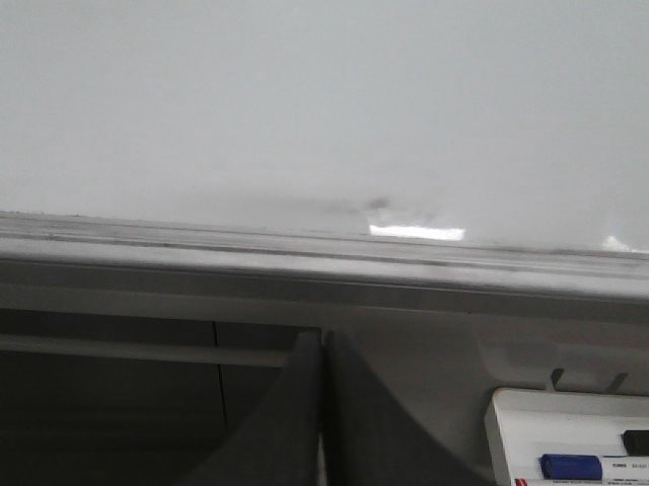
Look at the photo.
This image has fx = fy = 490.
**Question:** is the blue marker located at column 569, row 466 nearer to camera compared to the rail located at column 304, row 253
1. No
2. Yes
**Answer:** 1. No

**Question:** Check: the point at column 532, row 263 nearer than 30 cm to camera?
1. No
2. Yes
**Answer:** 2. Yes

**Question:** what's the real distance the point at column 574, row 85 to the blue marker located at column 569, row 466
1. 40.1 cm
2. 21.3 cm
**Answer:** 2. 21.3 cm

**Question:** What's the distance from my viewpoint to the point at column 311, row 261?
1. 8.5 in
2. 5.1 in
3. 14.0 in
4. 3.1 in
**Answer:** 1. 8.5 in

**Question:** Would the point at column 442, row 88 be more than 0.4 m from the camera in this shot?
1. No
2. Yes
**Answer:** 1. No

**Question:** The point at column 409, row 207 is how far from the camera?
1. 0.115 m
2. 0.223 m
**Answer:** 2. 0.223 m

